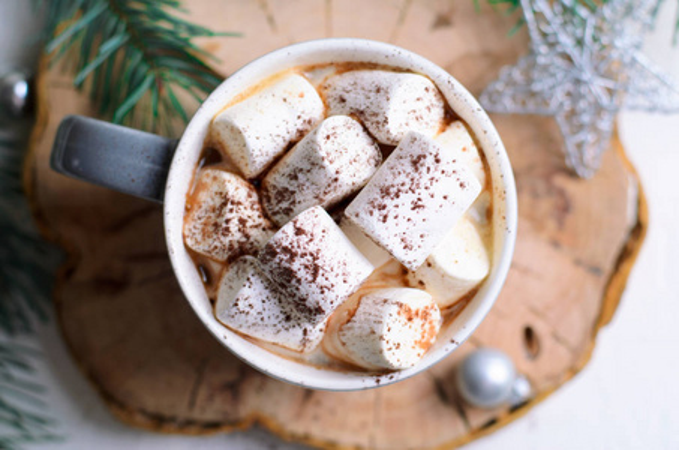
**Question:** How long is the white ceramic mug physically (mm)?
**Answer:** 124

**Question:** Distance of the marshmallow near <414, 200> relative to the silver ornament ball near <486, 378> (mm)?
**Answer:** 82

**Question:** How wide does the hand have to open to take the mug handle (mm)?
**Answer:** 17

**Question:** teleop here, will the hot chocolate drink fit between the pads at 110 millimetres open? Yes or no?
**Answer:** yes

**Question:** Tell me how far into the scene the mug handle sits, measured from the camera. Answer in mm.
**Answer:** 267

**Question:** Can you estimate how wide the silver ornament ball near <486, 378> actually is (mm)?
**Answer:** 19

